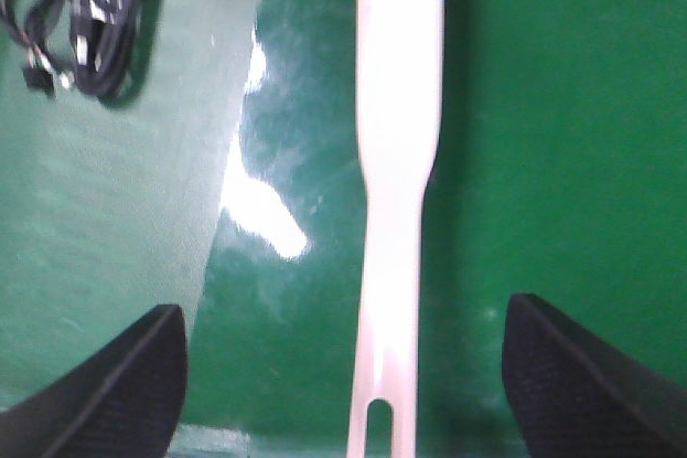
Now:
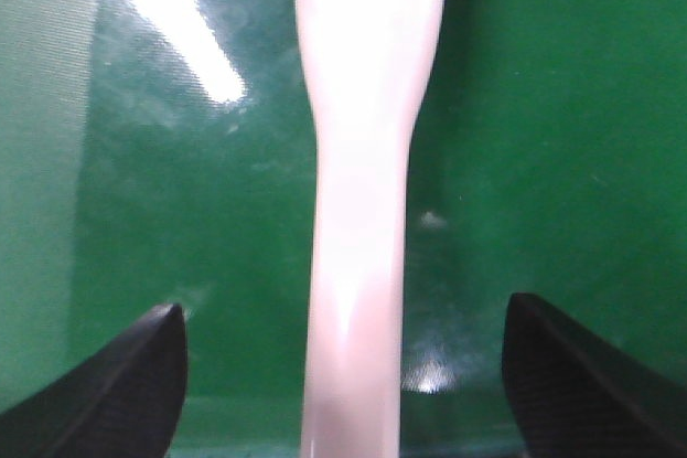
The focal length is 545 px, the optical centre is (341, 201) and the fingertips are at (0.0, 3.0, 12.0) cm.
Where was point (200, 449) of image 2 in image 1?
[272, 453]
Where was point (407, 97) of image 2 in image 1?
[421, 169]
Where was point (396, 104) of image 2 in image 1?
[413, 174]
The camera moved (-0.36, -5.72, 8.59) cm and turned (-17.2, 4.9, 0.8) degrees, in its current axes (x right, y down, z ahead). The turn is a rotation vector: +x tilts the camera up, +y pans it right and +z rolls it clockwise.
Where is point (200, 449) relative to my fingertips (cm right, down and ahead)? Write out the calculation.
In image 1: (272, 453)
Lens distortion: small
With the camera's turn undone = (272, 453) rotated by (17.2, -4.9, -0.8) degrees = (234, 277)
Shift in y = 277 − 449 = -172 px
Pixels from centre = 277 − 201 = 76 px
Depth = (focal length × move down − pixels from centre × move ahead) / shift = (545 × (-5.72) − 76 × 8.59) / (-172) = (-3117.4 − 652.84) / (-172) = -3770.24 / (-172) = 21.9 cm
Right of the camera = (x − centre x) × depth / focal length = (200 − 341) × 21.9 / 545 = -5.7 cm
Down from the camera = (y − centre y) × depth / focal length = (449 − 201) × 21.9 / 545 = 10.0 cm
Offset = (right, down, depth) − fingertips = (-5.7, 10.0, 21.9) − (0.0, 3.0, 12.0) = (-5.7, 7.0, 9.9) cm
If I closed now, would that point be between the fingertips? no
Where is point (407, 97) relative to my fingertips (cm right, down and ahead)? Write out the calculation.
In image 1: (421, 169)
Lens distortion: small
With the camera's turn undone = (421, 169) rotated by (17.2, -4.9, -0.8) degrees = (376, -3)
Shift in y = -3 − 97 = -100 px
Pixels from centre = -3 − 201 = -204 px
Depth = (focal length × move down − pixels from centre × move ahead) / shift = (545 × (-5.72) − (-204) × 8.59) / (-100) = (-3117.4 − (-1752.36)) / (-100) = -1365.04 / (-100) = 13.7 cm
Right of the camera = (x − centre x) × depth / focal length = (407 − 341) × 13.7 / 545 = 1.7 cm
Down from the camera = (y − centre y) × depth / focal length = (97 − 201) × 13.7 / 545 = -2.6 cm
Offset = (right, down, depth) − fingertips = (1.7, -2.6, 13.7) − (0.0, 3.0, 12.0) = (1.7, -5.6, 1.7) cm
If I closed now, would that point be between the fingertips? no
